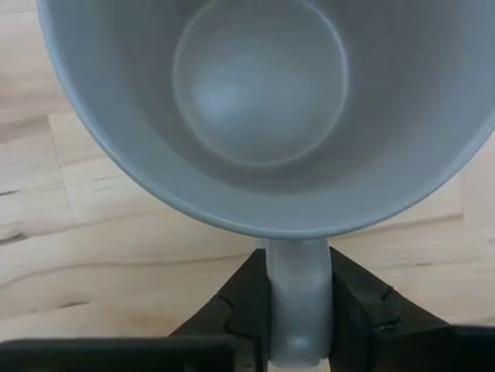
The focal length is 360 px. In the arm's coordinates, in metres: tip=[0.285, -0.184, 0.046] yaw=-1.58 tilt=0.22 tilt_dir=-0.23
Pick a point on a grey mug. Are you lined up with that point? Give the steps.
Grey mug: pixel (284, 99)
Going straight down, the gripper lands at: (287, 260)
Offset right in the image ≈ 0.004 m
Offset up in the image ≈ 0.053 m
Image right, in the arm's axes = (cos(yaw), sin(yaw)) = (cos(-1.58), sin(-1.58)) = (-0.009, -1.000)
Image up, in the arm's axes = (-sin(yaw), cos(yaw)) = (1.000, -0.009)
Move = offset right × image right + offset up × image up = 0.004 × (-0.009, -1.000) + 0.053 × (1.000, -0.009) = (0.053, -0.004) m
Goal = tip + move = (0.285, -0.184) + (0.053, -0.004) = (0.338, -0.188) m
Distance to move = √(0.053² + (-0.004)²) = 0.053 m
Lined up (within 0.02 m)? 0.053 ≥ 0.02, so no
